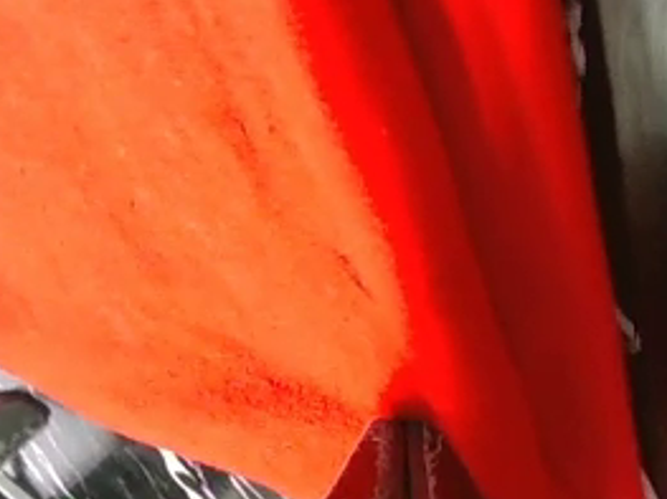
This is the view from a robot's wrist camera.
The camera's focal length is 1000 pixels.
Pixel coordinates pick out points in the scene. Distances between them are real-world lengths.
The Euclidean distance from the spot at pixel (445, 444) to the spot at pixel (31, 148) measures 86 millimeters.
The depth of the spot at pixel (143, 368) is 186 millimeters.
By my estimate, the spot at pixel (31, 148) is 166 millimeters from the camera.
